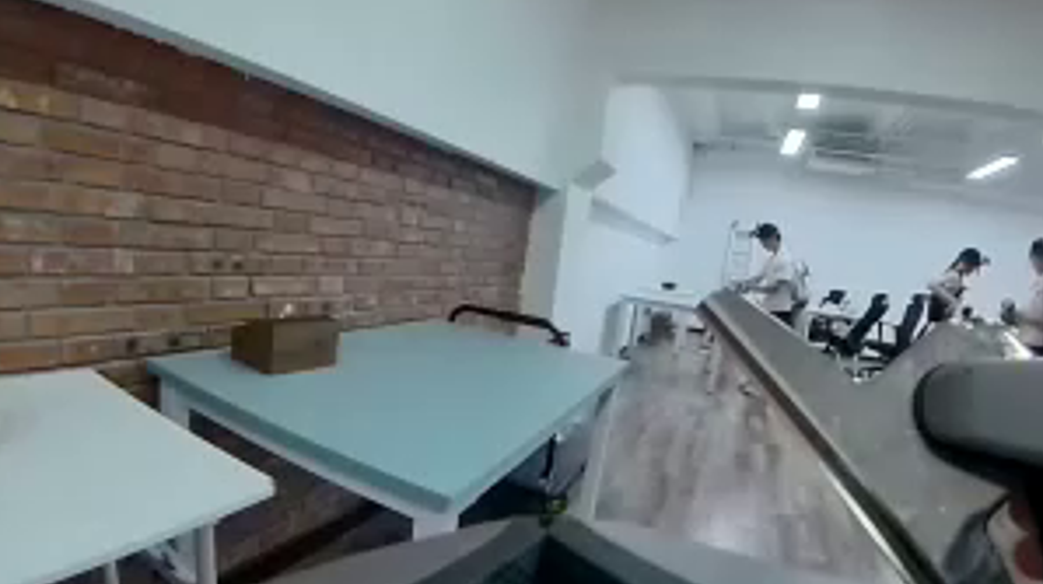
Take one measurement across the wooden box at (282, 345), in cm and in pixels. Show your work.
True size ≈ 23.3 cm
Endpoints: (232, 349), (337, 341)
Size in pixels = √((337 − 232)² + (349 − 341)²) = 105 px
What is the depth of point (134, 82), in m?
0.865
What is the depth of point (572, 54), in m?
2.663
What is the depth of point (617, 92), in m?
2.922
